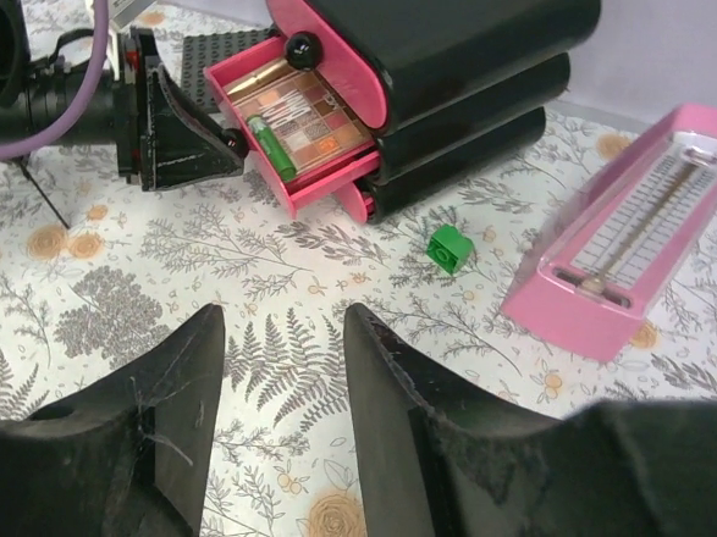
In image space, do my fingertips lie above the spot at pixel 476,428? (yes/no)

yes

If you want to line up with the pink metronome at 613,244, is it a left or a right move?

right

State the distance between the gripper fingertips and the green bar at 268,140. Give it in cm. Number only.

31.1

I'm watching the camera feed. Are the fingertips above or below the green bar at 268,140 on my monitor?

below

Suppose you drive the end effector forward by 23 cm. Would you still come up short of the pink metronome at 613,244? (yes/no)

no

